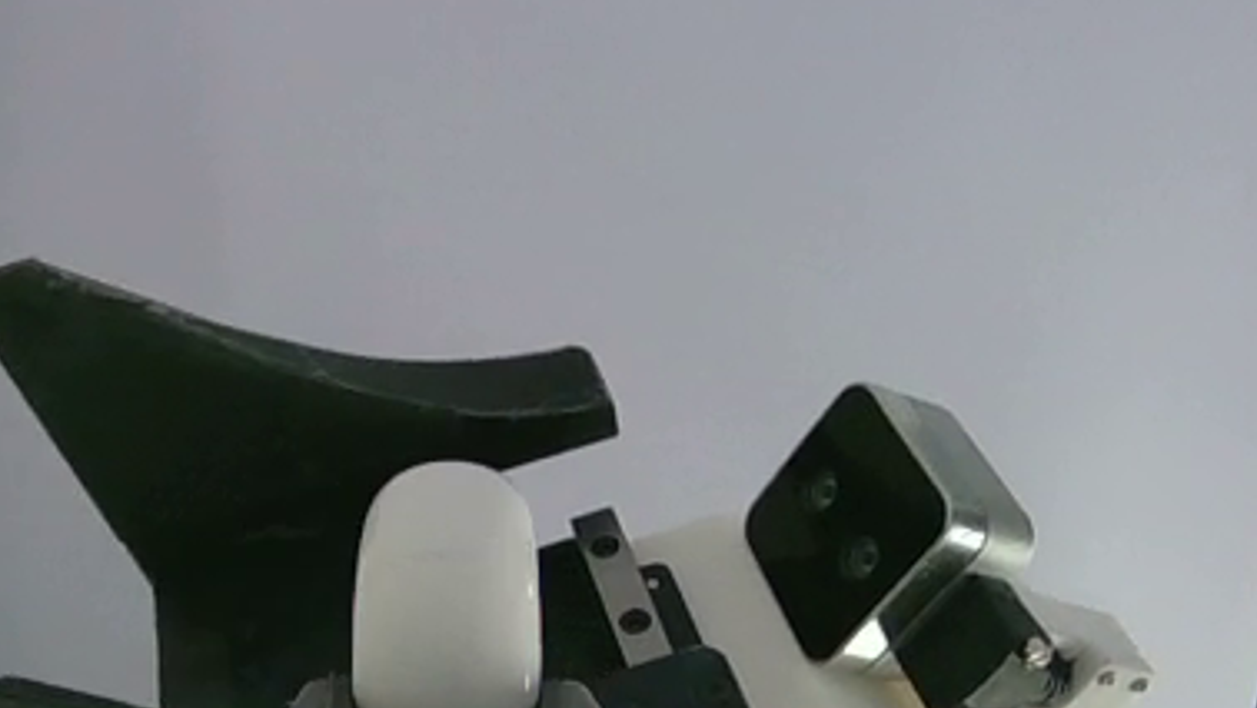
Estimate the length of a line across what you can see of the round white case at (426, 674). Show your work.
Physical size ≈ 2.0 cm
Endpoints: (354, 674), (540, 674)
Size in pixels = 540 − 354 = 186 px
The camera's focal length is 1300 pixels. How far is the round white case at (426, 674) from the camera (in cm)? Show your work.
Distance = focal length × physical size / size in pixels = 1300 × 2.0 / 186 = 14.0 cm
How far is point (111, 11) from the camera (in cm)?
67.1
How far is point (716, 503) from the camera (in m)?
0.806
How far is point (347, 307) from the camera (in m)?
0.737
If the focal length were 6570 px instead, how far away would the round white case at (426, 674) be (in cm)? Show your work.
Distance = focal length × physical size / size in pixels = 6570 × 2.0 / 186 = 70.6 cm
